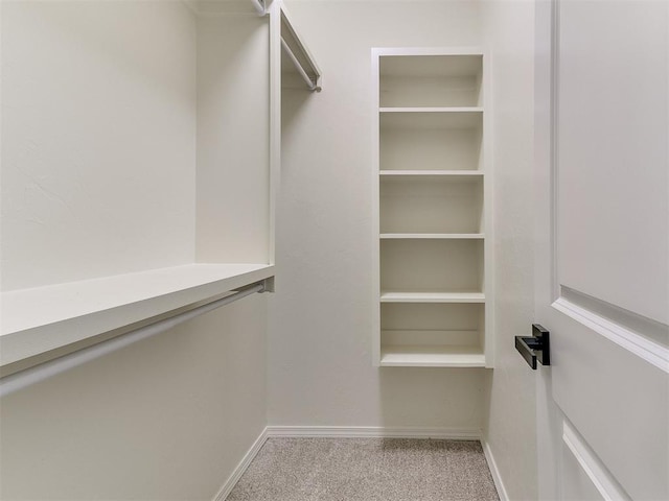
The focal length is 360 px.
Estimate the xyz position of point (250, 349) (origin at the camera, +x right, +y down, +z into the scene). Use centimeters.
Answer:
(-42, 49, 178)

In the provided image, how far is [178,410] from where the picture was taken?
3.92 ft

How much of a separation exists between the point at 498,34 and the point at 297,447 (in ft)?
7.14

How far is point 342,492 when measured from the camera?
1534 mm

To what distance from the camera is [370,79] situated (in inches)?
75.8

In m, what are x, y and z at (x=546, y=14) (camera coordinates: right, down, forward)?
(0.37, -0.42, 0.63)

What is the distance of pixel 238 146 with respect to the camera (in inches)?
50.1

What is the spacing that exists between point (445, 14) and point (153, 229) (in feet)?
6.02

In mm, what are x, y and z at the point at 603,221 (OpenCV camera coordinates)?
(347, -37, 465)

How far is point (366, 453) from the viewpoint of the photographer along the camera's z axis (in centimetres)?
183

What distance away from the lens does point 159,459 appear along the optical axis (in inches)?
43.1

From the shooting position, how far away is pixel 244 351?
1710 mm

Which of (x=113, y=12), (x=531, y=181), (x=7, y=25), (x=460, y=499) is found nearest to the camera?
(x=7, y=25)

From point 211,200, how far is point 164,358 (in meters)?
0.55

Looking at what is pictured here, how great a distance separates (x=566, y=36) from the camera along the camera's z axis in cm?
57

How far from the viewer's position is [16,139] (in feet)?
2.35

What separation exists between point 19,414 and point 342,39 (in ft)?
6.68

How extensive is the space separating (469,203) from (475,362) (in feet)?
2.72

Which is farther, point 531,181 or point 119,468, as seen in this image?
point 531,181

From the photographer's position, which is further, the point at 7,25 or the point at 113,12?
the point at 113,12

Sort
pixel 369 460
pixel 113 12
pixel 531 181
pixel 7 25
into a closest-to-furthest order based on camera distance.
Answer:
pixel 7 25, pixel 113 12, pixel 531 181, pixel 369 460

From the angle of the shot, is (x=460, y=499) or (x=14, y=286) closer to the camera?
(x=14, y=286)

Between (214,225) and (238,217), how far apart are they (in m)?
0.10
